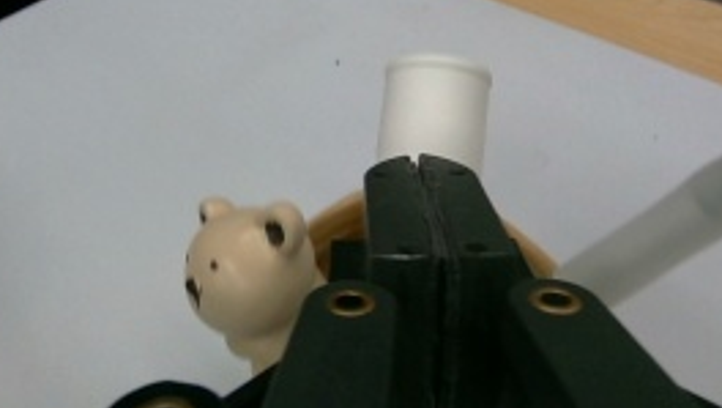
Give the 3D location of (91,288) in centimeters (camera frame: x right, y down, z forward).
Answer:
(-10.7, 3.4, 23.9)

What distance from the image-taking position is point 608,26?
0.34 m

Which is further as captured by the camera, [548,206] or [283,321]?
[548,206]

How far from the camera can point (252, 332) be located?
0.378 ft

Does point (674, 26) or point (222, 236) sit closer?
point (222, 236)

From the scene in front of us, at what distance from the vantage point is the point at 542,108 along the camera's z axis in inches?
10.71

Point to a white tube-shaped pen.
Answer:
(436, 110)

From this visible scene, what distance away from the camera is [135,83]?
1.064 ft

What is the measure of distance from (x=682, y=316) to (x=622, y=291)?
0.363 feet

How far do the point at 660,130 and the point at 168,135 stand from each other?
22.8 centimetres

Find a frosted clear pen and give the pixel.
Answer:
(715,193)

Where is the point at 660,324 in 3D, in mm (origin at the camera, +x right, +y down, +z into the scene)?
(100, 40, 200)

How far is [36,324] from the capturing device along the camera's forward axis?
0.760ft

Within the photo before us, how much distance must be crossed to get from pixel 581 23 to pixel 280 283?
297 millimetres

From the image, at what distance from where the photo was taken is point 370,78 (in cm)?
30.3

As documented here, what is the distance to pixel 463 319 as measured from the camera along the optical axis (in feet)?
0.27

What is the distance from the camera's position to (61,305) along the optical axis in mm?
236

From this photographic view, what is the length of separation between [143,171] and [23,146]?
76 mm

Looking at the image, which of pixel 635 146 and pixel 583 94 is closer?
pixel 635 146
